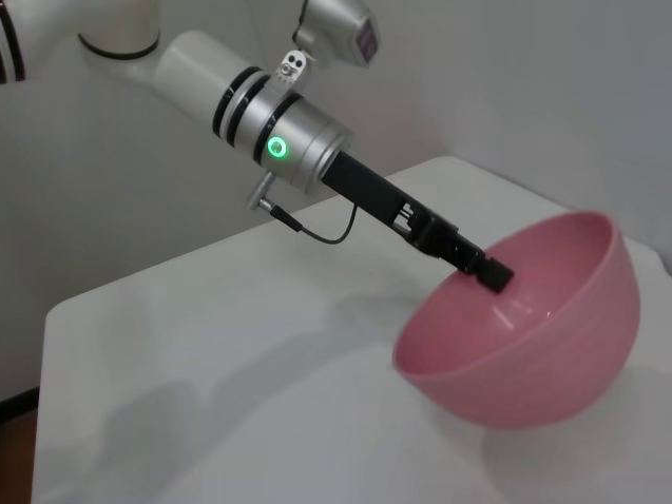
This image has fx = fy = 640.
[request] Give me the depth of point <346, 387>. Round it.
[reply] about 21 inches
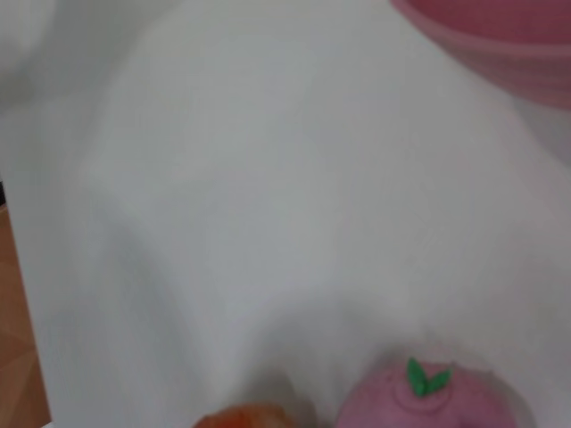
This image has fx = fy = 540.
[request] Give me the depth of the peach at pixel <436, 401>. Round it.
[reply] about 7 inches
